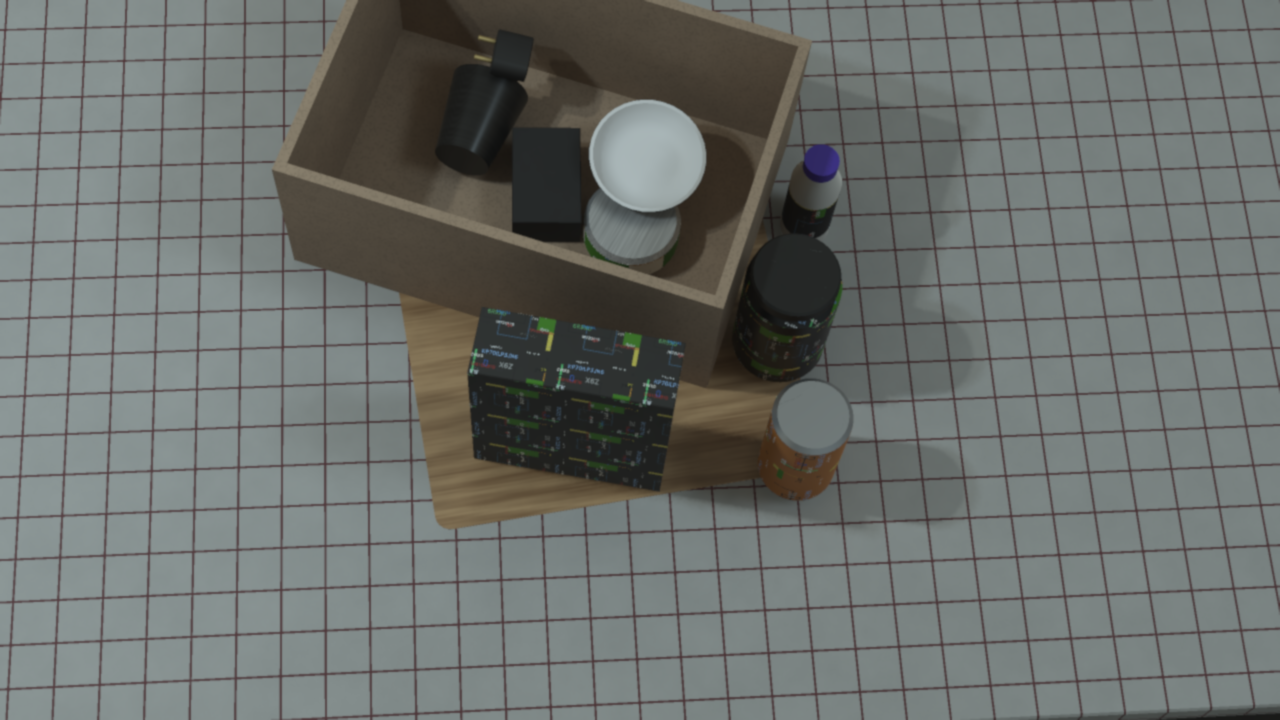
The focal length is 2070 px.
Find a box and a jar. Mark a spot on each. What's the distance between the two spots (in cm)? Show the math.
Box: at (546, 183), depth ≈ 180.8 cm
Jar: at (787, 307), depth ≈ 166.5 cm
Offset in the image plane ≈ 23.0 cm
Depth offset = 180.8 − 166.5 = 14.3 cm
Distance = √(offset in the image plane² + depth offset²) = √(23.0² + 14.3²) = 27.1 cm
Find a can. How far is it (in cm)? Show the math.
Location: (804, 439)
Opposite edges: (766, 427), (842, 452)
Apparent size = √((842 − 766)² + (452 − 427)²) = 80 px
Physical size ≈ 6.4 cm
Distance = focal length × physical size ÷ apparent size = 2070 × 6.4 ÷ 80 = 165.6 cm
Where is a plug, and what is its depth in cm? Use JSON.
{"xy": [509, 55], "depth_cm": 179.8}
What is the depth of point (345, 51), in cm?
173.5
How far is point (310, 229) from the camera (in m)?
1.75
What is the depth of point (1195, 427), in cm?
179.7
